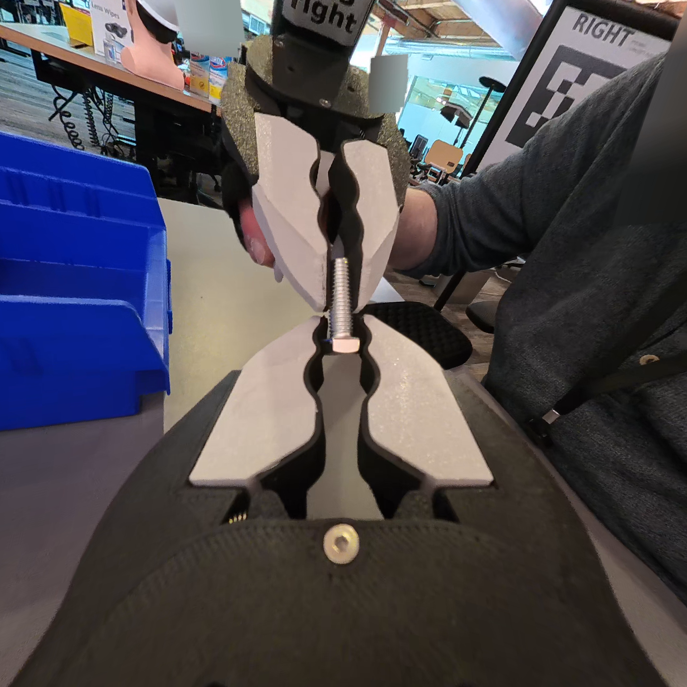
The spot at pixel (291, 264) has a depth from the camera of 11.0 centimetres.
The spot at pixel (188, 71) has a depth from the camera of 132.1 centimetres.
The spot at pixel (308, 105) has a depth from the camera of 13.6 centimetres.
